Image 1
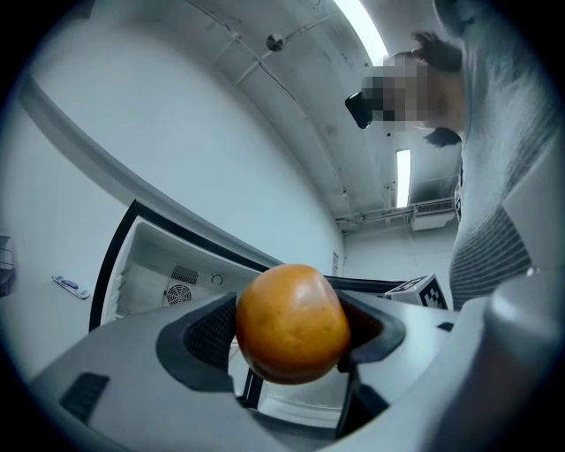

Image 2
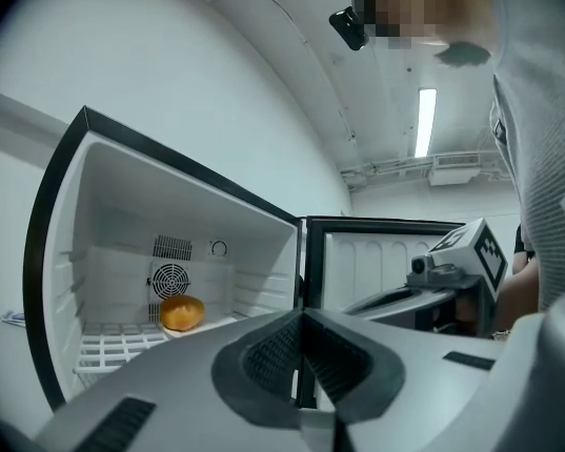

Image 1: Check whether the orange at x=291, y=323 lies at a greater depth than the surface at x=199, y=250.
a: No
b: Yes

a

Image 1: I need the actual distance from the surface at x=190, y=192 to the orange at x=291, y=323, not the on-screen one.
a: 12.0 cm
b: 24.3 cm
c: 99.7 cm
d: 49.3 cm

c

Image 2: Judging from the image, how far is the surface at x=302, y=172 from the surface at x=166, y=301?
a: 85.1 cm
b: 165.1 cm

b

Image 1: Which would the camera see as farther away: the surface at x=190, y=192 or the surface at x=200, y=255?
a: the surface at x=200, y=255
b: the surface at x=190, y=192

b

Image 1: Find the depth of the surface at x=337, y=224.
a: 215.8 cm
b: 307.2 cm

b

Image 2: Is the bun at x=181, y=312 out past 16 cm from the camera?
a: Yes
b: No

a

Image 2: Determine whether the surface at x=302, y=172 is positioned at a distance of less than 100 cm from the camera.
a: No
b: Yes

a

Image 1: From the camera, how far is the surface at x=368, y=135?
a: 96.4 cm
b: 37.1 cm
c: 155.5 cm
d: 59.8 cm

c

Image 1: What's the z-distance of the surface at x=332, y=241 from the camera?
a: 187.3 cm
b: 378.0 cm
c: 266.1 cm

c

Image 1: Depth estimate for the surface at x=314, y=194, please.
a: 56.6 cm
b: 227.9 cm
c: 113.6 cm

b

